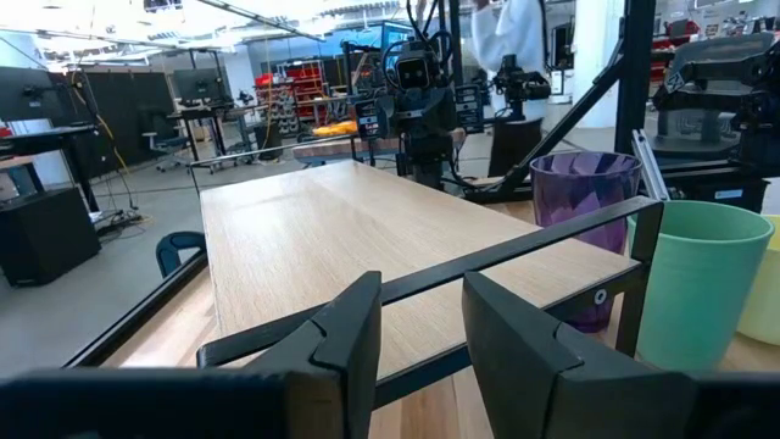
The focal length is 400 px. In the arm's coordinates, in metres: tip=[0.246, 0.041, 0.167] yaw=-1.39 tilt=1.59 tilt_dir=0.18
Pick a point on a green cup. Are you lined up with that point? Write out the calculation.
Green cup: at (686, 323)
Spot straight below the gripper: (442, 416)
Error right in the image ≈ 0.194 m
Error up in the image ≈ 0.155 m
Image right, in the arm's axes = (cos(yaw), sin(yaw)) = (cos(-1.39), sin(-1.39)) = (0.180, -0.984)
Image up, in the arm's axes = (-sin(yaw), cos(yaw)) = (0.984, 0.180)
Move = error right * image right + error up * image up = 0.194 * (0.180, -0.984) + 0.155 * (0.984, 0.180) = (0.187, -0.163) m
New position = tip + move = (0.246, 0.041) + (0.187, -0.163) = (0.433, -0.122) m
Distance to move = sqrt(0.187^2 + (-0.163)^2) = 0.248 m
Lined up (within 0.02 m)? 0.248 >= 0.02, so no
